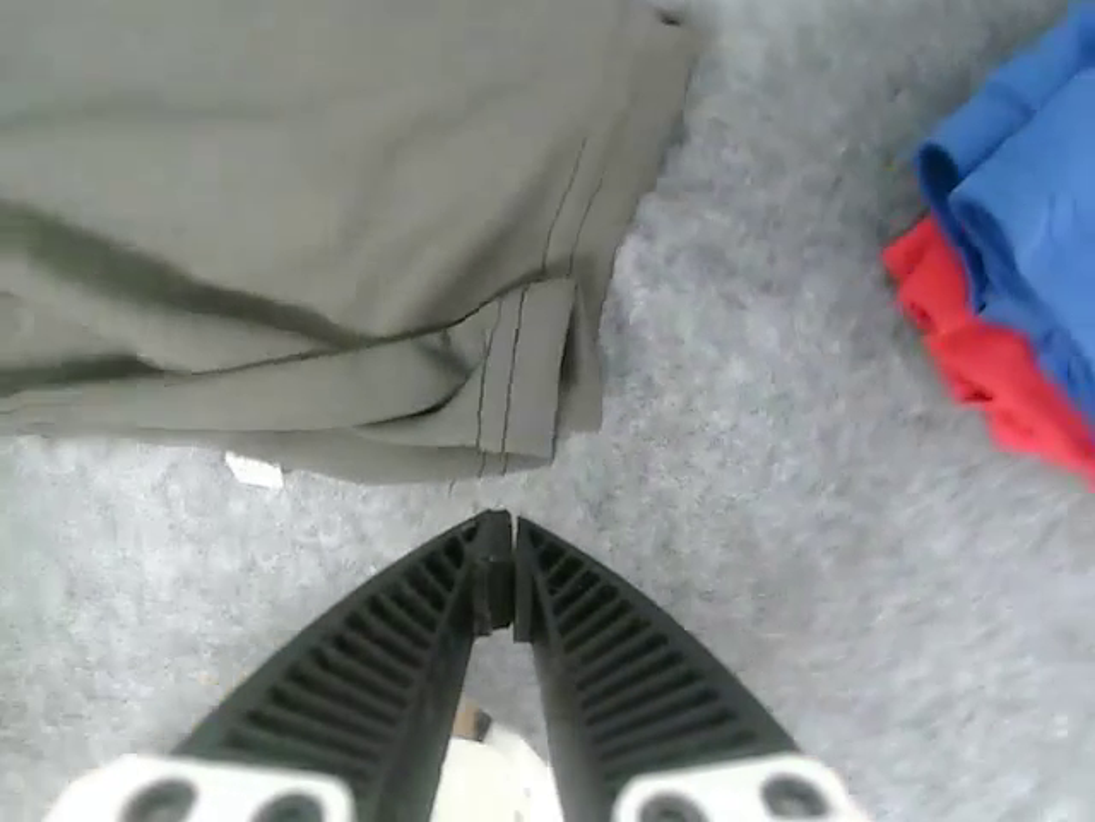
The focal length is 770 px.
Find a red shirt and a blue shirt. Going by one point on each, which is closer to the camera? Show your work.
Red shirt: pixel (993, 367), depth ≈ 19.4 cm
Blue shirt: pixel (1027, 163), depth ≈ 15.5 cm
Compare the depths: 15.5 < 19.4
Answer: blue shirt
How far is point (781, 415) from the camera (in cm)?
21.2
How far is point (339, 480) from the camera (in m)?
0.215
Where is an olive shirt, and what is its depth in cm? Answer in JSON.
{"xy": [293, 206], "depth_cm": 20.0}
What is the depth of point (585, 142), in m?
0.195
